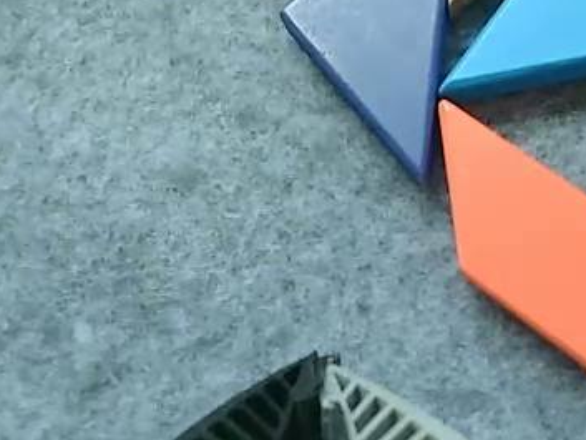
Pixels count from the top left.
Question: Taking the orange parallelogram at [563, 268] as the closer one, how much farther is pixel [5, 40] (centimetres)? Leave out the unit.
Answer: 5.9

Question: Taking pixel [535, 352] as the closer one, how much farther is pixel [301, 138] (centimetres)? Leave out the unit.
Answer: 2.4

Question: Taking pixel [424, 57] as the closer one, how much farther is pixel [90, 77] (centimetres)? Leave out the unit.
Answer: 3.4

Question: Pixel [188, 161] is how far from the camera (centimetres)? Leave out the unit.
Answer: 16.8

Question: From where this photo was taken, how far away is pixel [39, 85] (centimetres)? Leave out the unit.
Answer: 18.4

